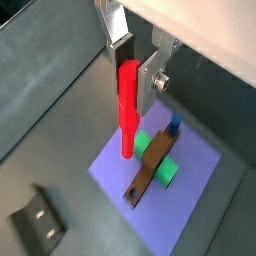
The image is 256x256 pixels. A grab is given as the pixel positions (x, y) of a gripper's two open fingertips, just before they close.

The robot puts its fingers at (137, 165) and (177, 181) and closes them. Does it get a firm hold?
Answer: Yes

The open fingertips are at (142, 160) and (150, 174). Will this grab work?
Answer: No

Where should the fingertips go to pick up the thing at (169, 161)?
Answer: [[139, 153], [172, 189]]

